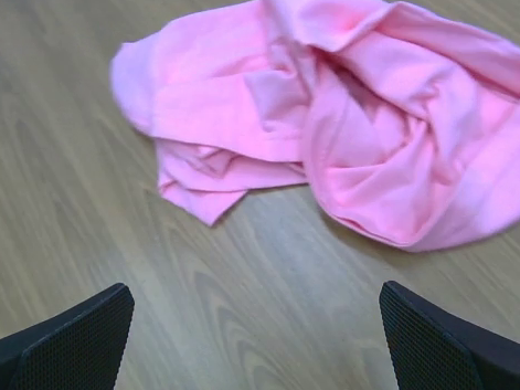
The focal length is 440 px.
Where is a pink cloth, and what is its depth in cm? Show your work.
Location: (430, 133)
Endpoints: (350, 226), (380, 0)
Apparent size = sqrt((380 - 350)**2 + (226 - 0)**2) = 228 px
Real size ~ 16.8 cm
Depth = focal length * real size / apparent size = 440 * 16.8 / 228 = 32.4 cm
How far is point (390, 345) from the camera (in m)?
0.142
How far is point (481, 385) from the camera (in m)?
0.080
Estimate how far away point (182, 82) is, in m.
0.360
